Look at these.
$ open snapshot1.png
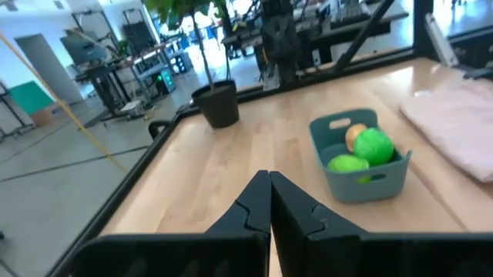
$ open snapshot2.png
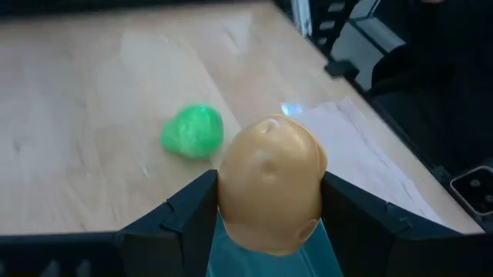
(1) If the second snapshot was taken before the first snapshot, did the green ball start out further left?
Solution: yes
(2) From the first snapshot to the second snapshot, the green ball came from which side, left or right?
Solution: right
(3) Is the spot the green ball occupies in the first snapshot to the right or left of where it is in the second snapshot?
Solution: right
